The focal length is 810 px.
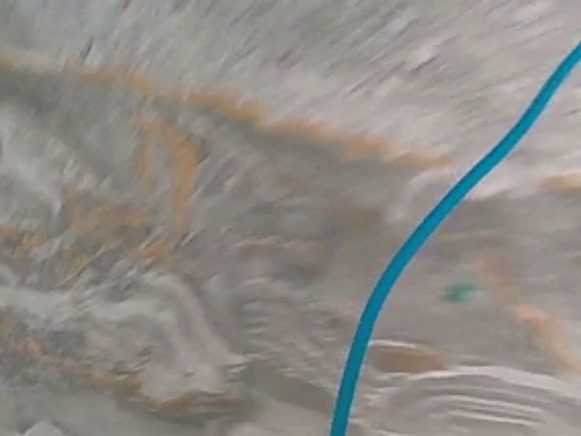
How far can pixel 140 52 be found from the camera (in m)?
0.147

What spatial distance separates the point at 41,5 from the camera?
0.148 meters

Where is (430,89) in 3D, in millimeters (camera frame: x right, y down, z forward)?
(26, -24, 147)

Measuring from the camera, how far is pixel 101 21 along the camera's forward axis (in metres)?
0.147

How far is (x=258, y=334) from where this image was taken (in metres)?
0.144

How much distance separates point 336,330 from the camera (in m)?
0.144

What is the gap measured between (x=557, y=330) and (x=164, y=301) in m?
0.071

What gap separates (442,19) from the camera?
0.147 meters

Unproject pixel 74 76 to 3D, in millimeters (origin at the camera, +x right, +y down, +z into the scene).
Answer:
(-39, -26, 147)

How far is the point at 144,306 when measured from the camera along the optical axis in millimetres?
144

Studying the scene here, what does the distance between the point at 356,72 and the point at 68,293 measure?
6.5 centimetres

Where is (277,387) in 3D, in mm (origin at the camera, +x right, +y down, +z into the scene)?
(-2, 30, 143)

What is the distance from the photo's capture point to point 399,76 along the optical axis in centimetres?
14.7

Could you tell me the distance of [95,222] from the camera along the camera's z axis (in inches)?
5.72

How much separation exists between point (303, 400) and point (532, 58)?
75mm

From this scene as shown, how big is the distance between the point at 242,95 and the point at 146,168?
0.072ft

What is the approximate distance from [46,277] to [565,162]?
0.096 metres
